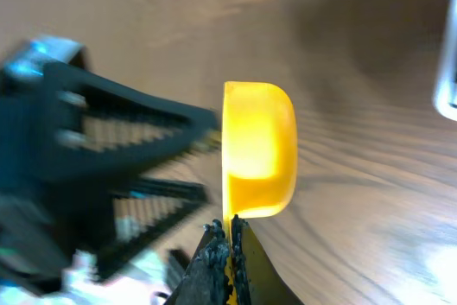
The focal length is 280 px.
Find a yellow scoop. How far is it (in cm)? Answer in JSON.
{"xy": [259, 124], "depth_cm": 10.4}
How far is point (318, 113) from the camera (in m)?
0.256
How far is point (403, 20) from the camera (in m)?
0.197
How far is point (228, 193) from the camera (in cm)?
10.0
